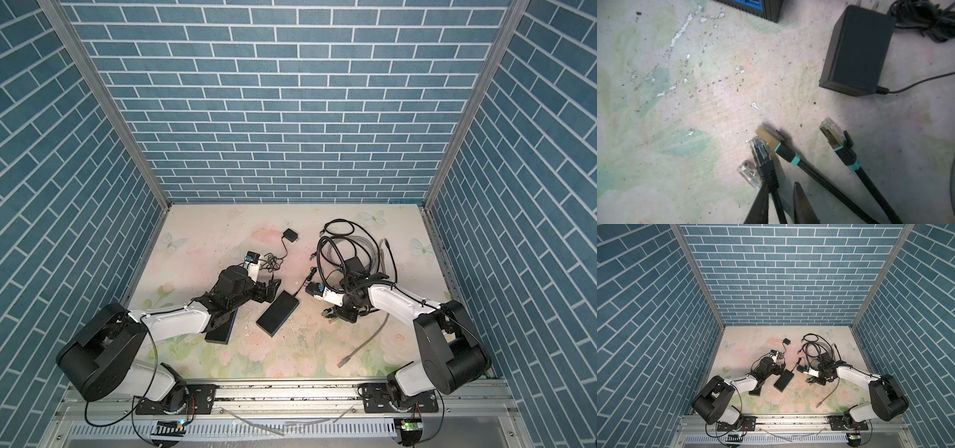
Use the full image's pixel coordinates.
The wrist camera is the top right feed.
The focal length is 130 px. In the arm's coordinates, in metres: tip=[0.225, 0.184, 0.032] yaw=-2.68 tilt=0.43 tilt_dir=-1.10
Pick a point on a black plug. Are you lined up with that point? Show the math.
Black plug: at (760, 153)
Spot straight below the gripper: (777, 181)
Gap right in the picture ≈ -0.013 m
Gap up in the picture ≈ 0.022 m
Picture right, in the arm's axes = (cos(yaw), sin(yaw)) = (cos(-2.68), sin(-2.68)) = (-0.895, -0.445)
Picture up, in the arm's axes = (-sin(yaw), cos(yaw)) = (0.445, -0.895)
Move = gap right · picture right + gap up · picture up = -0.013 · (-0.895, -0.445) + 0.022 · (0.445, -0.895) = (0.021, -0.014) m
New position = tip + move = (0.225, 0.184) + (0.021, -0.014) = (0.246, 0.170) m
Distance to move = √(0.021² + (-0.014)²) = 0.025 m
Lined up (within 0.02 m)? 0.025 ≥ 0.02, so no
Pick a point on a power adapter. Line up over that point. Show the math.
Power adapter: at (856, 50)
Spot straight below the gripper: (777, 181)
Gap right in the picture ≈ 0.053 m
Gap up in the picture ≈ 0.093 m
Picture right, in the arm's axes = (cos(yaw), sin(yaw)) = (cos(-2.68), sin(-2.68)) = (-0.895, -0.445)
Picture up, in the arm's axes = (-sin(yaw), cos(yaw)) = (0.445, -0.895)
Move = gap right · picture right + gap up · picture up = 0.053 · (-0.895, -0.445) + 0.093 · (0.445, -0.895) = (-0.006, -0.107) m
New position = tip + move = (0.225, 0.184) + (-0.006, -0.107) = (0.219, 0.077) m
Distance to move = √((-0.006)² + (-0.107)²) = 0.107 m
Already lined up (within 0.02 m)? 0.107 ≥ 0.02, so no
